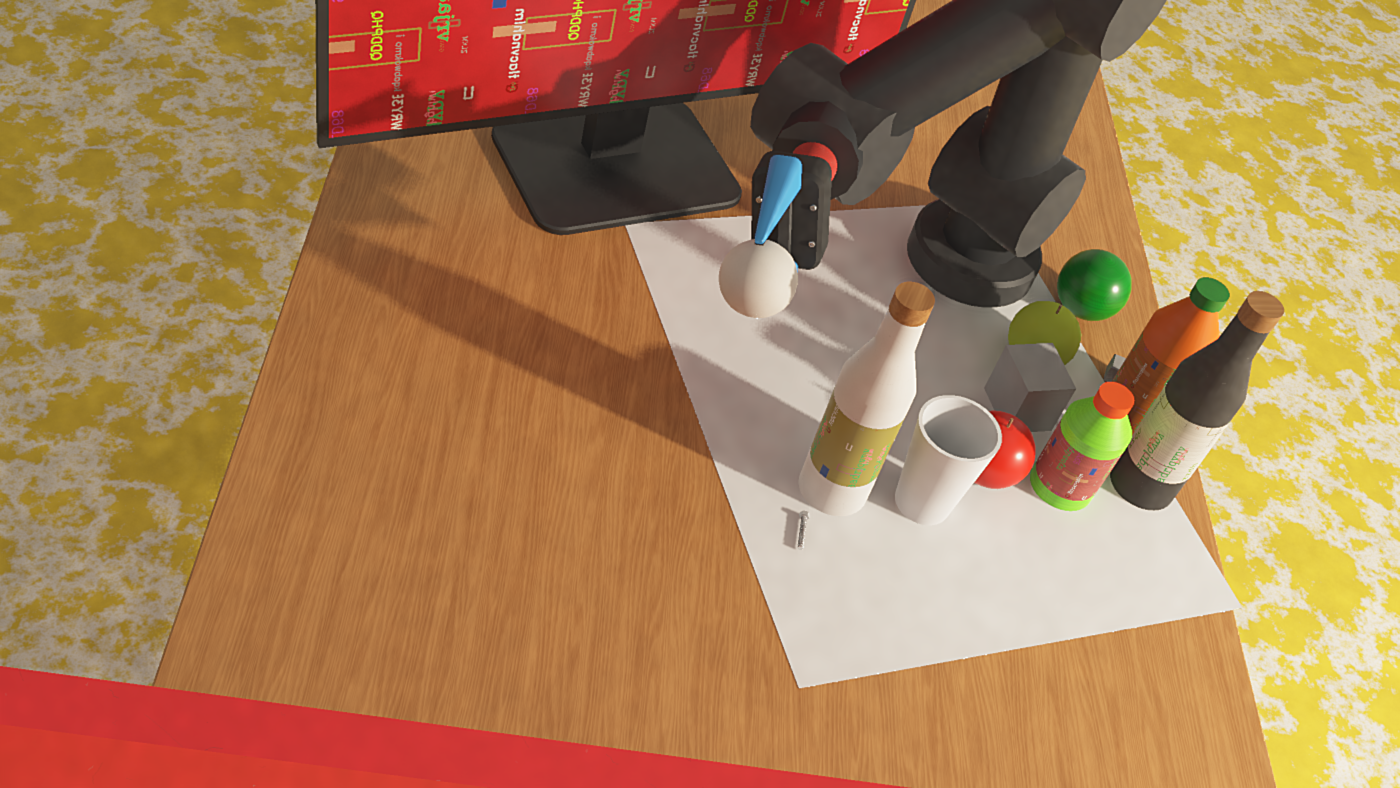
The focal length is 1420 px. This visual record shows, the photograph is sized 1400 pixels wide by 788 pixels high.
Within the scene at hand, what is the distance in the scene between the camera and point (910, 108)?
1214 mm

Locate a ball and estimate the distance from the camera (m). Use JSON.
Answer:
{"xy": [1094, 285], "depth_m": 1.361}

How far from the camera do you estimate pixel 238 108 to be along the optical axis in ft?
7.666

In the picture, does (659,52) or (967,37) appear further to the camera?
(659,52)

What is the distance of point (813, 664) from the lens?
108.8cm

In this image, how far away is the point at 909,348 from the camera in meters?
1.059

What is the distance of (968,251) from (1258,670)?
947mm

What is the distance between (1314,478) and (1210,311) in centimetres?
119.8

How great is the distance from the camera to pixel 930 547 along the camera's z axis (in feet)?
3.888

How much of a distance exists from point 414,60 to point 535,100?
0.431 ft

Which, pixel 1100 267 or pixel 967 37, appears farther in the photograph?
pixel 1100 267

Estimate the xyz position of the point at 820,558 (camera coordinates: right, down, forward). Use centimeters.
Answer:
(9.8, 13.3, 115.5)

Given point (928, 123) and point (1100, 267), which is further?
point (928, 123)

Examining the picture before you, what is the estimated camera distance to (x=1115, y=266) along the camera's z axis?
4.481 feet

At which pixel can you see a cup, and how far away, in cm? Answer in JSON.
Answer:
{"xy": [939, 471], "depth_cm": 113.7}

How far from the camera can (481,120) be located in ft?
4.282

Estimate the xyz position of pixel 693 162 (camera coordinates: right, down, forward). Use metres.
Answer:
(-0.007, -0.234, 1.442)

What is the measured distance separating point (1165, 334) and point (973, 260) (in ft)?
0.726

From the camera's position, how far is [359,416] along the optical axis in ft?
3.809
